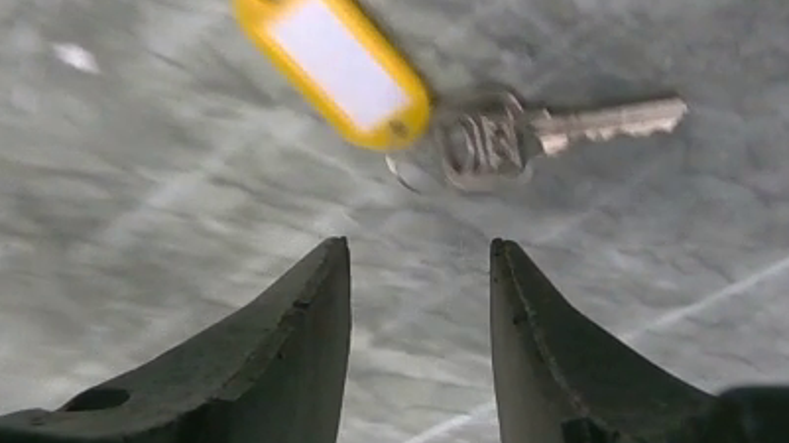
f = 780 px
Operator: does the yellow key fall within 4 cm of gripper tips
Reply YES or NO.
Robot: NO
